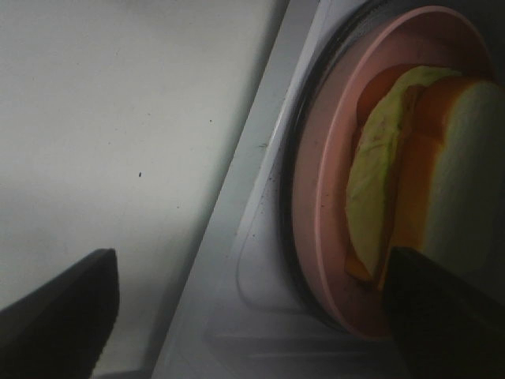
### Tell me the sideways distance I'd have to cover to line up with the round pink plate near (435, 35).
right 120 millimeters

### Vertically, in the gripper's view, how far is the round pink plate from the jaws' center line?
up 64 millimeters

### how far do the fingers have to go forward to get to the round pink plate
163 millimeters

